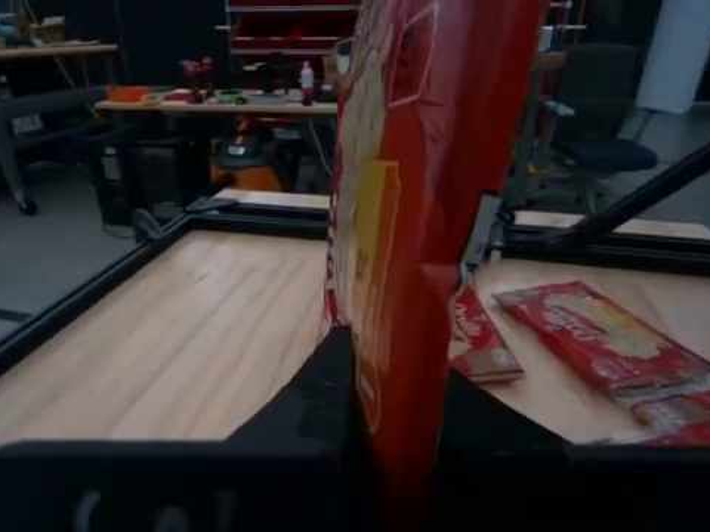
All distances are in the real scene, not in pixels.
How far is pixel (271, 319) away from pixel (61, 387)?
18.8cm
Please compare pixel (482, 243) and pixel (509, 376) and say which is nearer to the camera.
pixel (482, 243)
How far is pixel (537, 404) from where the picture was taken?
36.9cm
If I'm looking through this camera, how far away is pixel (61, 387)?
36.9cm
what depth is pixel (605, 74) at
304.4cm
does pixel (173, 166) sit closer to the lens than pixel (271, 319) does
no
